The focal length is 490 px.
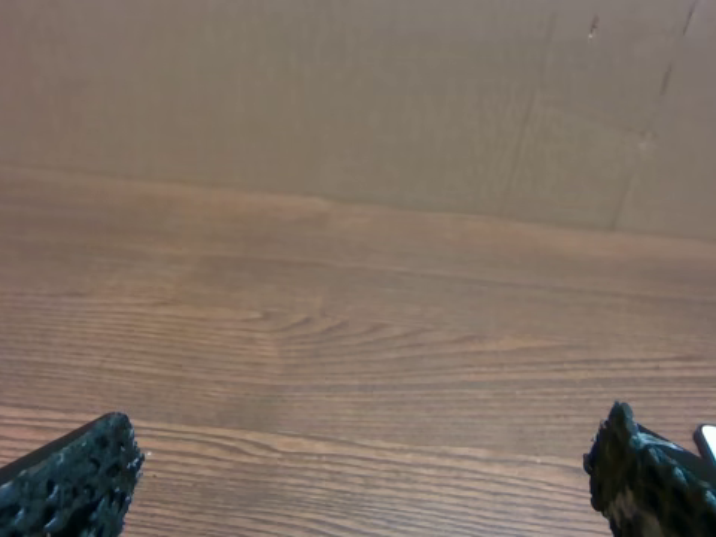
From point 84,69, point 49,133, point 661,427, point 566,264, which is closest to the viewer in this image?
point 661,427

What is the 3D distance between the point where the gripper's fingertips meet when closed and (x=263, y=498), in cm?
19.7

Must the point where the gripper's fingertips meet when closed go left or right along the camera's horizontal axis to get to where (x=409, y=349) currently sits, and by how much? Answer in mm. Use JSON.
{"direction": "right", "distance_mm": 38}

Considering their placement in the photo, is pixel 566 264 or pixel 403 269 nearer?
pixel 403 269

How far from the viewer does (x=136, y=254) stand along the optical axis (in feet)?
1.537

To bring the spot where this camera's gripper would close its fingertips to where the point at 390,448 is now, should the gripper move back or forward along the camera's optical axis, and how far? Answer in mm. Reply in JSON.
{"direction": "forward", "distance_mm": 201}

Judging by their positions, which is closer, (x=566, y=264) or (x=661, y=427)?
(x=661, y=427)

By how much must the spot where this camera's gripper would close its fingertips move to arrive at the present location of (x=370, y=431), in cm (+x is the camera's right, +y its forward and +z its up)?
(0.6, 21.2, -7.0)

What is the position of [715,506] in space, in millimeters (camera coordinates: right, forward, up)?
(48, 63, -32)

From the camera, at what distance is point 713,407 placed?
348mm

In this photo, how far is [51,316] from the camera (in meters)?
0.380

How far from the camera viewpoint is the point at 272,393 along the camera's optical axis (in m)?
0.329

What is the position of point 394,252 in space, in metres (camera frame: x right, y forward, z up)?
(0.039, 0.513, 0.017)

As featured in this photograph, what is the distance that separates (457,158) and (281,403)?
0.395 m

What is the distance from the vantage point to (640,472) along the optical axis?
0.081 metres

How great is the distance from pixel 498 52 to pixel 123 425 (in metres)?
0.556

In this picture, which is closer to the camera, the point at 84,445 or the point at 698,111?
the point at 84,445

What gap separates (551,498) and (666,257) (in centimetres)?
41.0

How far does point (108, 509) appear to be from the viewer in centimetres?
8.8

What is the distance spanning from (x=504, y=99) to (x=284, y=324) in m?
0.372

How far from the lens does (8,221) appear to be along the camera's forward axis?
1.655ft

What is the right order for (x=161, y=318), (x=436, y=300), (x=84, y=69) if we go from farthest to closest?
(x=84, y=69)
(x=436, y=300)
(x=161, y=318)

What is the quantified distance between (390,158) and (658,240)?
13.96 inches

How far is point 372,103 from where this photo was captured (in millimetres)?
572

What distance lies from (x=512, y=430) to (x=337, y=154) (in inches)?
15.80

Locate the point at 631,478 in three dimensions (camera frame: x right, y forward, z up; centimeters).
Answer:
(4.9, 8.4, -3.7)

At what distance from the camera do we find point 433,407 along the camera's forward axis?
0.327m
